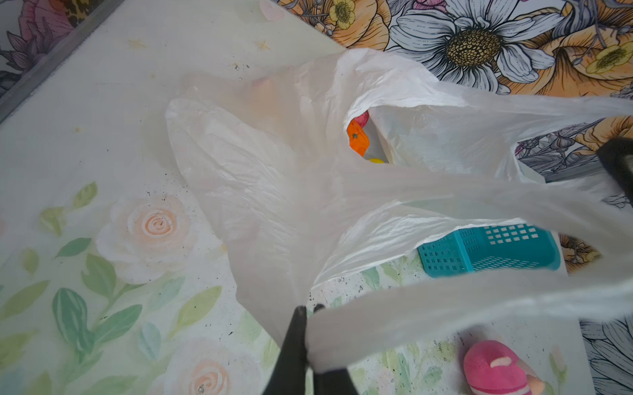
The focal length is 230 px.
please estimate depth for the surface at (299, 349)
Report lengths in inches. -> 2.6 in
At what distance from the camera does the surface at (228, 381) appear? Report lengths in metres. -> 0.261 m
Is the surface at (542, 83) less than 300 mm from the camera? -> No
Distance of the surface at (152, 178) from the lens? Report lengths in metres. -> 0.284 m
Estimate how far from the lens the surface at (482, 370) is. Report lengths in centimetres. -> 36.1 cm
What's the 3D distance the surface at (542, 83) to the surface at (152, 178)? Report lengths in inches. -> 31.4 in
